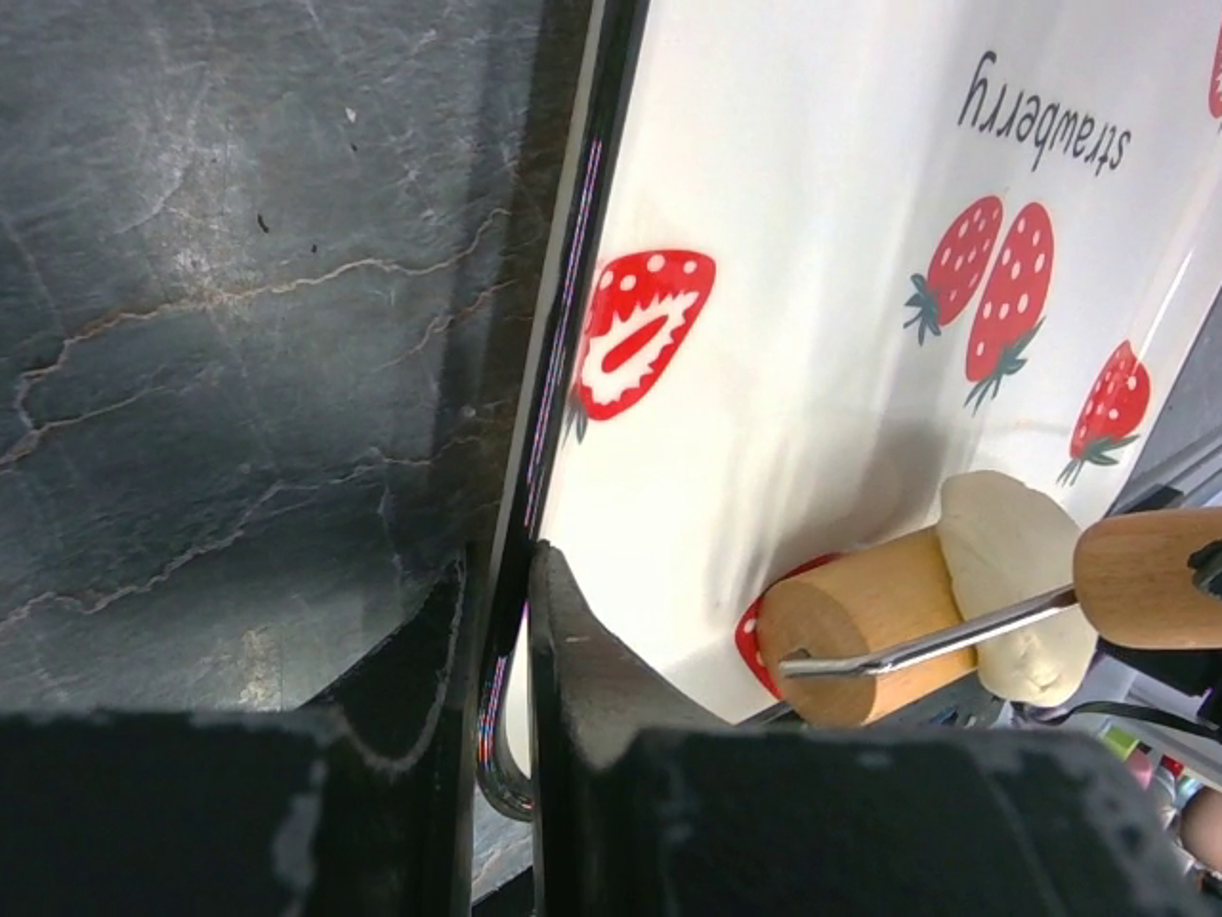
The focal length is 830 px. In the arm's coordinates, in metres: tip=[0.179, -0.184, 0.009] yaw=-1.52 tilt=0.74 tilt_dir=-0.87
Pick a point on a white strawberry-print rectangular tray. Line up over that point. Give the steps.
White strawberry-print rectangular tray: at (938, 191)
Going straight down, the gripper lands at: (504, 564)
Offset right in the picture ≈ 0.129 m
Offset up in the picture ≈ 0.054 m
Picture right, in the arm's axes = (cos(yaw), sin(yaw)) = (cos(-1.52), sin(-1.52)) = (0.051, -0.999)
Picture up, in the arm's axes = (-sin(yaw), cos(yaw)) = (0.999, 0.051)
Move = offset right × picture right + offset up × picture up = 0.129 × (0.051, -0.999) + 0.054 × (0.999, 0.051) = (0.061, -0.126) m
New position = tip + move = (0.179, -0.184) + (0.061, -0.126) = (0.240, -0.310) m
Distance to move = √(0.061² + (-0.126)²) = 0.140 m
Lined up before the move (within 0.02 m)? 0.140 ≥ 0.02, so no
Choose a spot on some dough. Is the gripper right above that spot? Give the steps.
Dough: at (1005, 530)
Going straight down, the gripper lands at: (504, 564)
Offset right in the picture ≈ 0.139 m
Offset up in the picture ≈ -0.028 m (as if seen from straight overhead; perspective puts the point's pixel above the landing spot)
Picture right, in the arm's axes = (cos(yaw), sin(yaw)) = (cos(-1.52), sin(-1.52)) = (0.051, -0.999)
Picture up, in the arm's axes = (-sin(yaw), cos(yaw)) = (0.999, 0.051)
Move = offset right × picture right + offset up × picture up = 0.139 × (0.051, -0.999) + (-0.028) × (0.999, 0.051) = (-0.021, -0.140) m
New position = tip + move = (0.179, -0.184) + (-0.021, -0.140) = (0.158, -0.324) m
Distance to move = √((-0.021)² + (-0.140)²) = 0.142 m
Lined up (within 0.02 m)? 0.142 ≥ 0.02, so no
